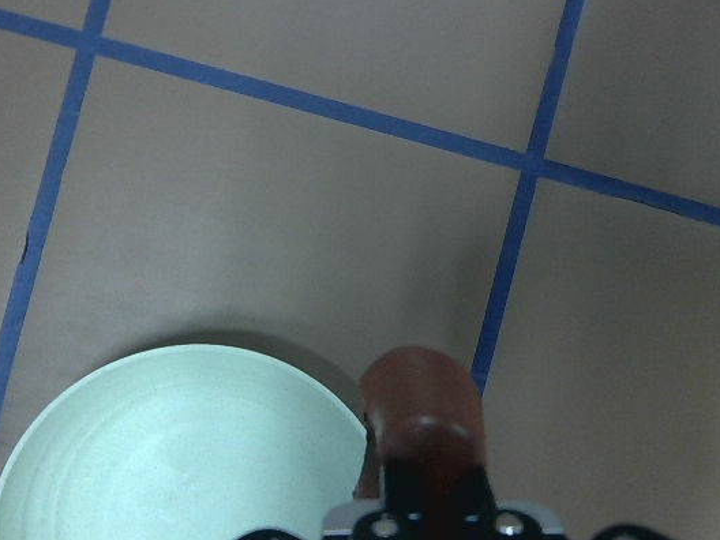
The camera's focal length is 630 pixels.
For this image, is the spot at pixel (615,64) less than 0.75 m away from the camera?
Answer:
Yes
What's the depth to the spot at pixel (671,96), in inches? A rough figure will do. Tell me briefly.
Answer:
The camera is separated from the spot at pixel (671,96) by 13 in.
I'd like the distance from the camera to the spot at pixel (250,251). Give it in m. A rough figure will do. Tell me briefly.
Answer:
The spot at pixel (250,251) lies at roughly 0.34 m from the camera.
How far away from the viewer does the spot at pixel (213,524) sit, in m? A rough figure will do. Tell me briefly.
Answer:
The estimated depth of the spot at pixel (213,524) from the camera is 0.34 m.
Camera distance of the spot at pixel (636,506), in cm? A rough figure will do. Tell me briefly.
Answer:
Seen from the camera, the spot at pixel (636,506) lies at a depth of 35 cm.
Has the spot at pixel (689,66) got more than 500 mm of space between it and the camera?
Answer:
No
